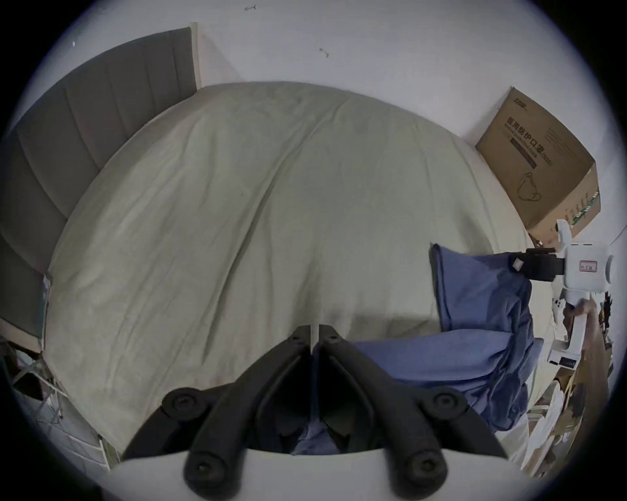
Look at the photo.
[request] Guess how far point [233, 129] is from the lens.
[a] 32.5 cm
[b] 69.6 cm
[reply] [a]
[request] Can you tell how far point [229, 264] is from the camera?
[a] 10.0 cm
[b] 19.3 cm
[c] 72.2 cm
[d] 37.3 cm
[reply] [b]
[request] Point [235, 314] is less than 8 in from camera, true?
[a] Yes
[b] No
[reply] [a]
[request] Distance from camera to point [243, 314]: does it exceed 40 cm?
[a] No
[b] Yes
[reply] [a]
